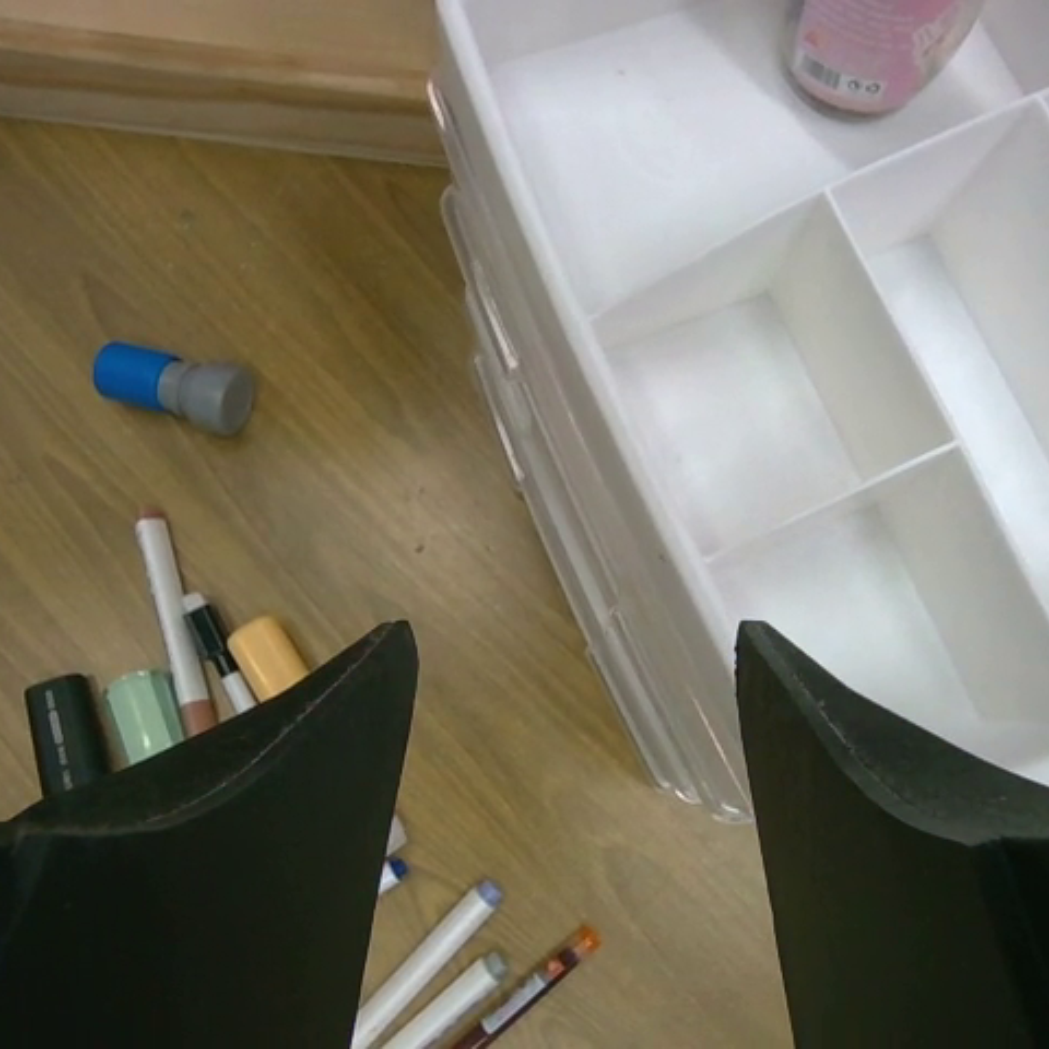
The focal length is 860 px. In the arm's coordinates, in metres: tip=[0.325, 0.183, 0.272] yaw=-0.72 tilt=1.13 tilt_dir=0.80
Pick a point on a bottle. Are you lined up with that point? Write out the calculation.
Bottle: pixel (859, 55)
Going straight down, the gripper lands at: (540, 714)
Offset right in the picture ≈ 0.075 m
Offset up in the picture ≈ 0.153 m
Picture right, in the arm's axes = (cos(yaw), sin(yaw)) = (cos(-0.72), sin(-0.72)) = (0.752, -0.659)
Picture up, in the arm's axes = (-sin(yaw), cos(yaw)) = (0.659, 0.752)
Move = offset right · picture right + offset up · picture up = 0.075 · (0.752, -0.659) + 0.153 · (0.659, 0.752) = (0.157, 0.066) m
Target = tip + move = (0.325, 0.183) + (0.157, 0.066) = (0.482, 0.249) m
Length of the move = √(0.157² + 0.066²) = 0.170 m
Lined up (within 0.02 m)? 0.170 ≥ 0.02, so no
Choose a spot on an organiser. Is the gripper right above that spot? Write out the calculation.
Organiser: pixel (923, 387)
Going straight down, the gripper lands at: (540, 714)
Offset right in the picture ≈ 0.074 m
Offset up in the picture ≈ 0.054 m
Picture right, in the arm's axes = (cos(yaw), sin(yaw)) = (cos(-0.72), sin(-0.72)) = (0.752, -0.659)
Picture up, in the arm's axes = (-sin(yaw), cos(yaw)) = (0.659, 0.752)
Move = offset right · picture right + offset up · picture up = 0.074 · (0.752, -0.659) + 0.054 · (0.659, 0.752) = (0.091, -0.008) m
Target = tip + move = (0.325, 0.183) + (0.091, -0.008) = (0.416, 0.175) m
Length of the move = √(0.091² + (-0.008)²) = 0.091 m
Lined up (within 0.02 m)? 0.091 ≥ 0.02, so no
